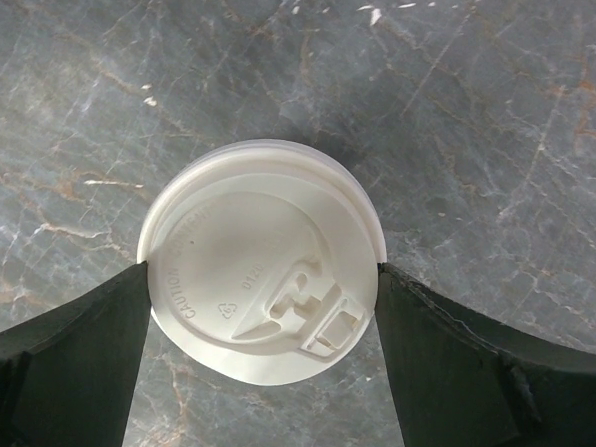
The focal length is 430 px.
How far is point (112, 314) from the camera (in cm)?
10.8
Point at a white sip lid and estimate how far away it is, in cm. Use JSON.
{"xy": [263, 242], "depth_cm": 14.2}
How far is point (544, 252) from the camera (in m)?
0.28
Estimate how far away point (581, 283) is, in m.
0.29
